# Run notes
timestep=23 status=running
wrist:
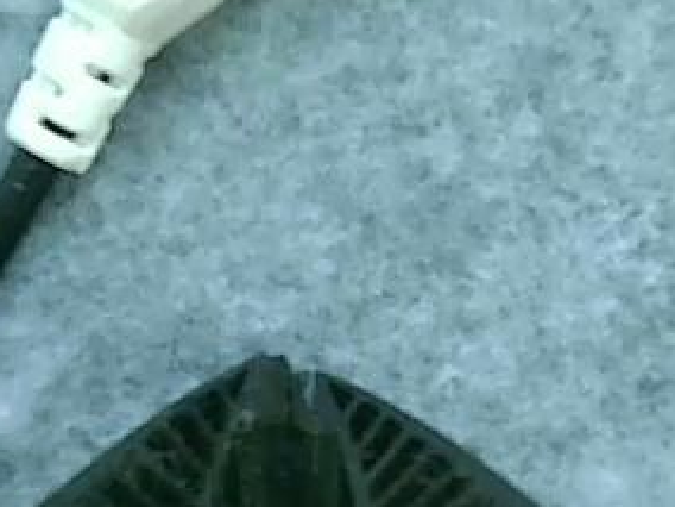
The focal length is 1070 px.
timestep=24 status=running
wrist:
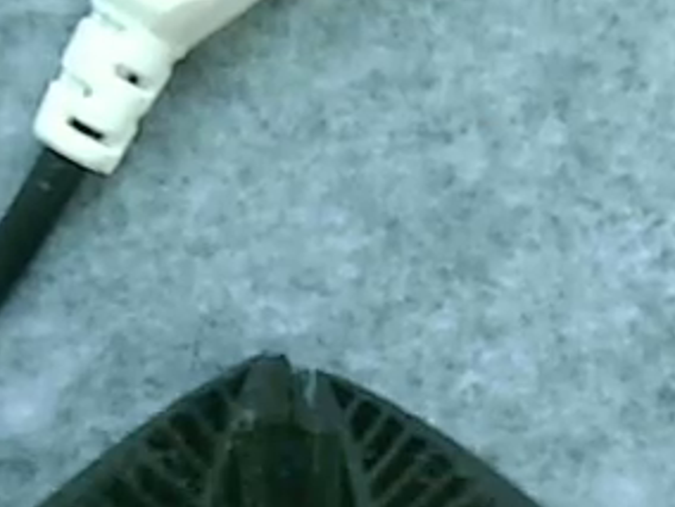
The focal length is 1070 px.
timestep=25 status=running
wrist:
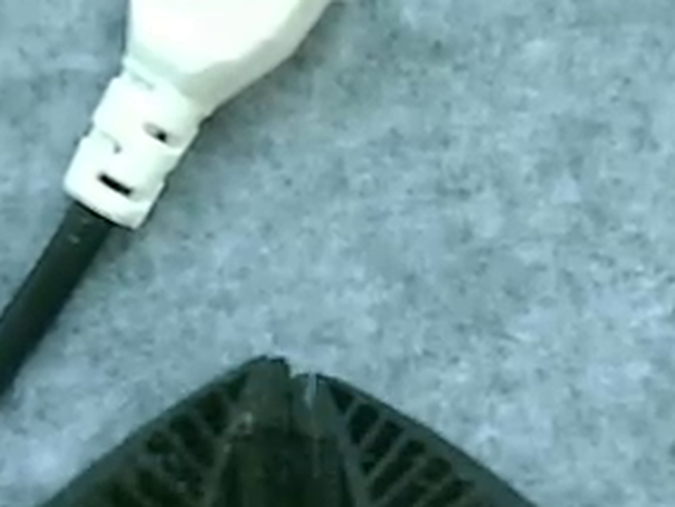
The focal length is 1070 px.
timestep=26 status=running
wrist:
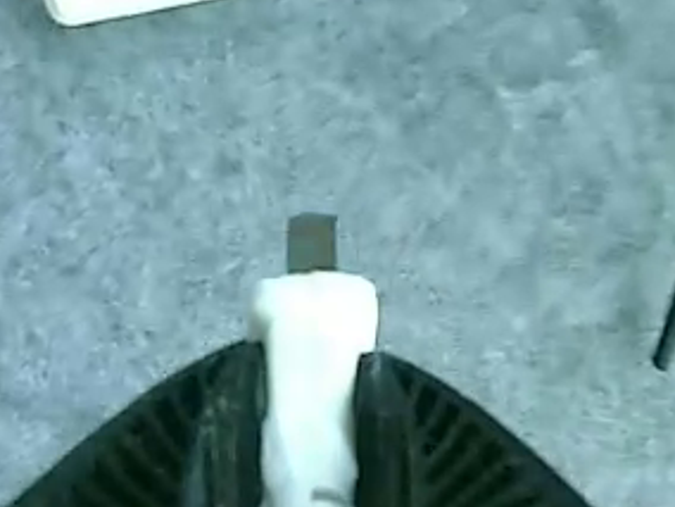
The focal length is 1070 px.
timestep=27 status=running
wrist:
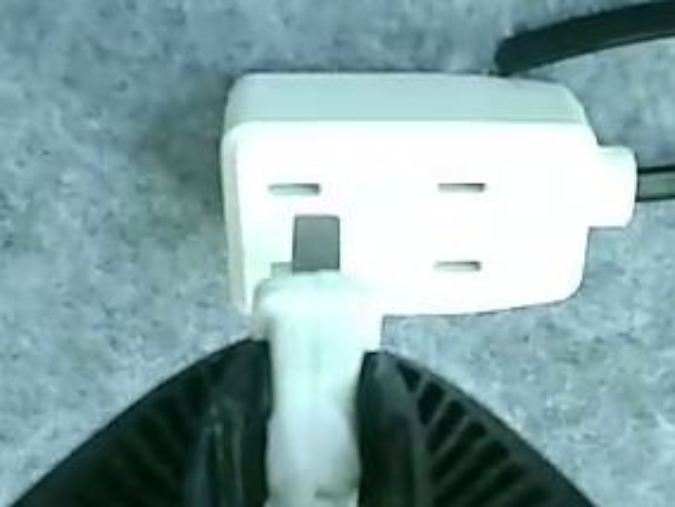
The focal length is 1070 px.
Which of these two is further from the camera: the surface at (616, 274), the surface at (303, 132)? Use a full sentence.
Ranking the surface at (616, 274) and the surface at (303, 132) by depth, the farther comes out as the surface at (616, 274).

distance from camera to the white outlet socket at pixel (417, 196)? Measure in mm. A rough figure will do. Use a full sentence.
The camera depth at the white outlet socket at pixel (417, 196) is 140 mm.

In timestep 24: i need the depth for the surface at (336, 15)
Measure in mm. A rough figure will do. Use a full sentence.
The surface at (336, 15) lies at roughly 120 mm from the camera.

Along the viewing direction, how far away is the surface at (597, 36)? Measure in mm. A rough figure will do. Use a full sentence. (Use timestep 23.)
In camera coordinates, the surface at (597, 36) has a depth of 120 mm.

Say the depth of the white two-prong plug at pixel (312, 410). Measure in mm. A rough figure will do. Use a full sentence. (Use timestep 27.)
Measured from the camera, the white two-prong plug at pixel (312, 410) is 125 mm away.

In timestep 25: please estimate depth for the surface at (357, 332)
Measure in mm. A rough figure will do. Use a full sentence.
In camera coordinates, the surface at (357, 332) has a depth of 124 mm.

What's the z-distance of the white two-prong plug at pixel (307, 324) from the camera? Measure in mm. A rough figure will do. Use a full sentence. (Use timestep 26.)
The white two-prong plug at pixel (307, 324) appears at a camera distance of 128 mm.

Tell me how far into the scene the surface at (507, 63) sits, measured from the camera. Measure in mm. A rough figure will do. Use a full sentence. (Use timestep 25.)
The picture puts the surface at (507, 63) at a depth of 125 mm.

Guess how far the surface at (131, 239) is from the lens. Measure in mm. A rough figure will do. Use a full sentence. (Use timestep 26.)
In camera coordinates, the surface at (131, 239) has a depth of 233 mm.

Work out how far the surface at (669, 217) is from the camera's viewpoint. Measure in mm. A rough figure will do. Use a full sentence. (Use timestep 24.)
The depth of the surface at (669, 217) is 121 mm.

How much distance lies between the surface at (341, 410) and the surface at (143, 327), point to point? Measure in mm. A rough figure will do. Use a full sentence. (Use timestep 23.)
The straight-line distance between the surface at (341, 410) and the surface at (143, 327) is 25 mm.

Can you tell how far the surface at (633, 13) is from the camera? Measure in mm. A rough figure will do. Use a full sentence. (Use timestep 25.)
From where the picture was taken, the surface at (633, 13) is about 124 mm away.

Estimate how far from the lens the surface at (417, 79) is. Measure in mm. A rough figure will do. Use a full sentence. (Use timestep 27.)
The camera is separated from the surface at (417, 79) by 148 mm.

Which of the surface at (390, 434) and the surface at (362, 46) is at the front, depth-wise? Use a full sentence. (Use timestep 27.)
Of the surface at (390, 434) and the surface at (362, 46), nearest the camera position is the surface at (390, 434).

